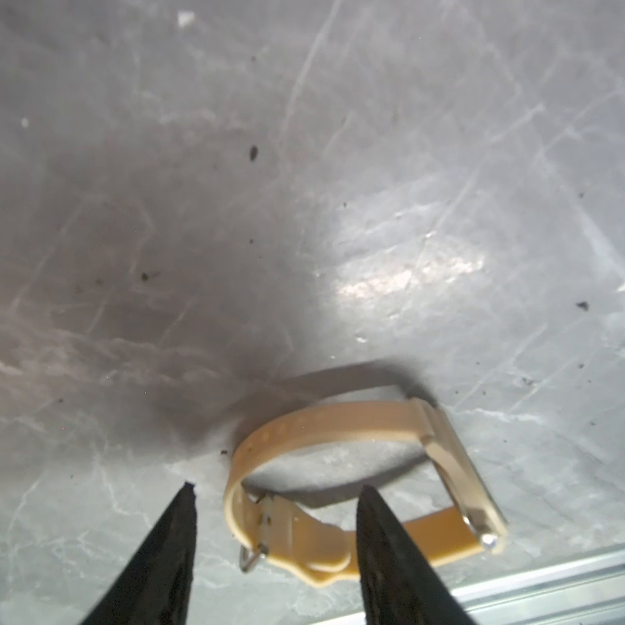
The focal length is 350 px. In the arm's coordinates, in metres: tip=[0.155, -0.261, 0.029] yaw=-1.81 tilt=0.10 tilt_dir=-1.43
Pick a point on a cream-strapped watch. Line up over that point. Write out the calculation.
Cream-strapped watch: at (278, 532)
Where the gripper would land: (275, 453)
Gap right in the picture ≈ 0.000 m
Gap up in the picture ≈ -0.022 m
Picture right, in the arm's axes = (cos(yaw), sin(yaw)) = (cos(-1.81), sin(-1.81)) = (-0.237, -0.972)
Picture up, in the arm's axes = (-sin(yaw), cos(yaw)) = (0.972, -0.237)
Move = gap right × picture right + gap up × picture up = 0.000 × (-0.237, -0.972) + (-0.022) × (0.972, -0.237) = (-0.021, 0.005) m
New position = tip + move = (0.155, -0.261) + (-0.021, 0.005) = (0.134, -0.256) m
Distance to move = √((-0.021)² + 0.005²) = 0.022 m
Lined up before the move (within 0.02 m)? 0.022 ≥ 0.02, so no
